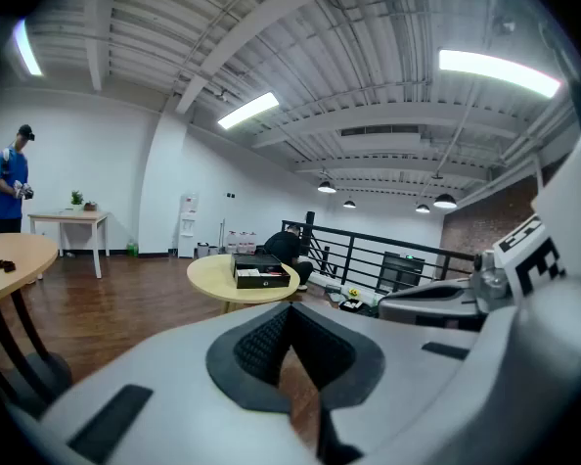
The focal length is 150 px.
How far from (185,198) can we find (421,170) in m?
5.104

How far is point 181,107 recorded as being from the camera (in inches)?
66.11

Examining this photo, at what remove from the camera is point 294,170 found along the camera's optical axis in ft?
15.366

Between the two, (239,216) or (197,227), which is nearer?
(197,227)

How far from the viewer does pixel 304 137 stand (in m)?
3.073

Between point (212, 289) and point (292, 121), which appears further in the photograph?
point (292, 121)

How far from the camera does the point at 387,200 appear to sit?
541.0 centimetres

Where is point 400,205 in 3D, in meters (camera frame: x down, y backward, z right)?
(-1.085, -5.140, 4.442)

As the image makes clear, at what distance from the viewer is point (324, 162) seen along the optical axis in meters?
4.062

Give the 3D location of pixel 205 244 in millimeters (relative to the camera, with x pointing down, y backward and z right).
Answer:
(238, -2671, -1659)

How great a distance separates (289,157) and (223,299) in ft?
15.411

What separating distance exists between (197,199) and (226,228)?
1.027 m

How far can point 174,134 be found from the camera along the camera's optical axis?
1.907 meters

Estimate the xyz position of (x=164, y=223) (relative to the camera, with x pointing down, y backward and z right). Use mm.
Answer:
(-146, -2165, -2238)

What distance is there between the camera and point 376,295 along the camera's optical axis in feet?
6.026

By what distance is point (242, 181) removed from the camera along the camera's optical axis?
3435mm

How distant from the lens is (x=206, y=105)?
6.875ft

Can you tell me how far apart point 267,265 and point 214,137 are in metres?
3.289

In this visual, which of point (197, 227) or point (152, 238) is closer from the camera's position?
point (152, 238)

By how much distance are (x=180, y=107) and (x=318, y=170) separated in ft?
12.339

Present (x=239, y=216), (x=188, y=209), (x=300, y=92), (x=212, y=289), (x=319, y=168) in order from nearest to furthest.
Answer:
1. (x=212, y=289)
2. (x=300, y=92)
3. (x=188, y=209)
4. (x=239, y=216)
5. (x=319, y=168)

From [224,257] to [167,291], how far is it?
1223mm

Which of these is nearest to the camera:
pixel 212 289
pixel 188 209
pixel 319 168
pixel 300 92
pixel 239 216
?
pixel 212 289
